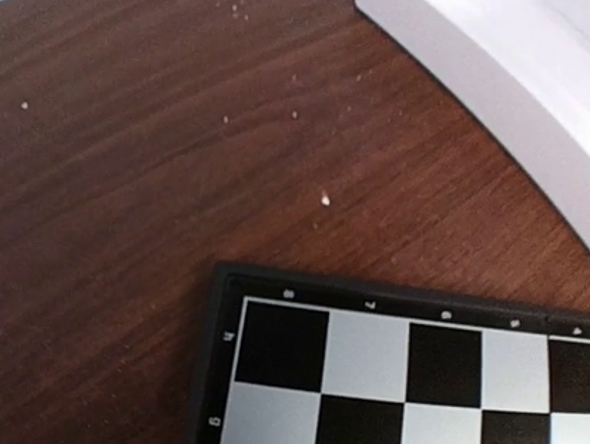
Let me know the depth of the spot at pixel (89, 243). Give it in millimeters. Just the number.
203

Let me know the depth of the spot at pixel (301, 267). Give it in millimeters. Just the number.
205

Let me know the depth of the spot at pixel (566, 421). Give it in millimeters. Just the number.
163

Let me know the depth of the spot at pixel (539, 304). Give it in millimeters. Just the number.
188

